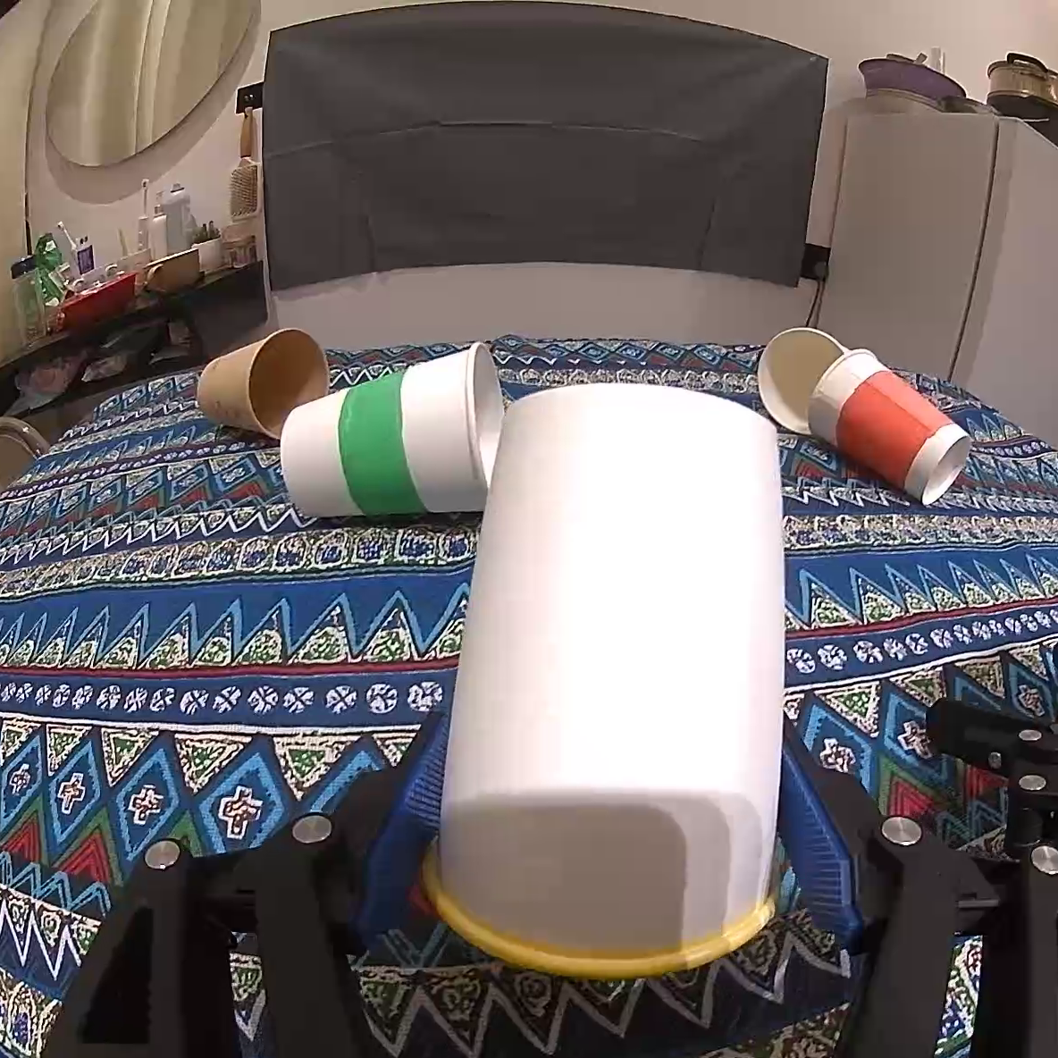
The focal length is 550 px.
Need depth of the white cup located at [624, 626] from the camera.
~8.8 cm.
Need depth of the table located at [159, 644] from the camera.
~16.3 cm.
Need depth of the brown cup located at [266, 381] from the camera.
~30.0 cm.
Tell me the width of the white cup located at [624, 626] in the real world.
~5.9 cm.
